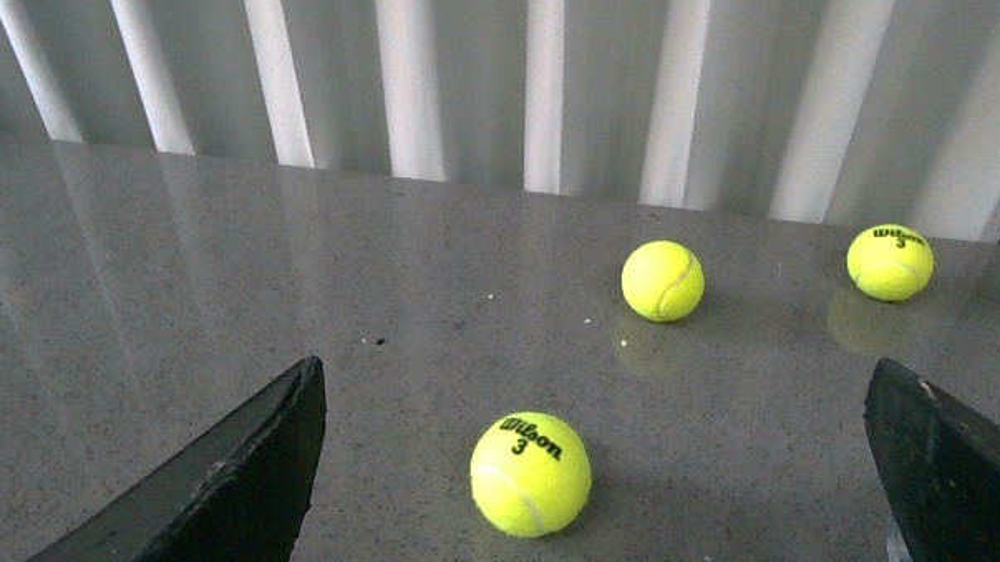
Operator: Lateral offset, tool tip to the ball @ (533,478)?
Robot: Roughly 0.7 cm to the left for the ball @ (533,478).
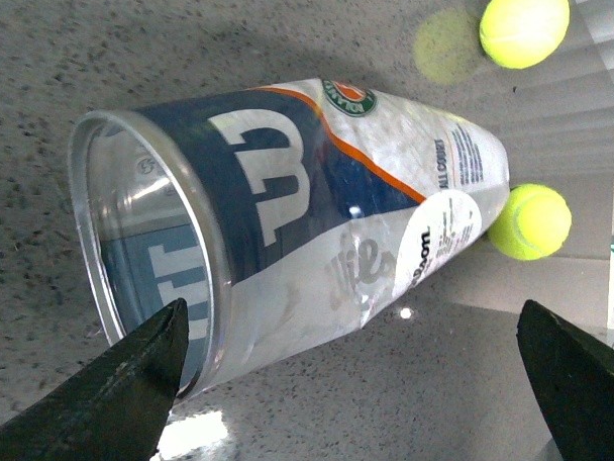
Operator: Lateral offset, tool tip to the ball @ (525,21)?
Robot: Roughly 16.0 cm to the right for the ball @ (525,21).
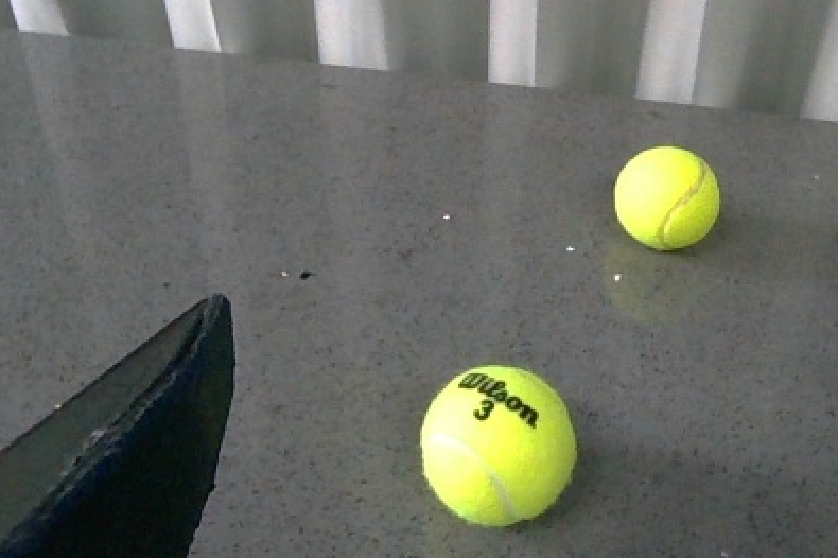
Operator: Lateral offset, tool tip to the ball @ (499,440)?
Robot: Roughly 0.7 cm to the left for the ball @ (499,440).
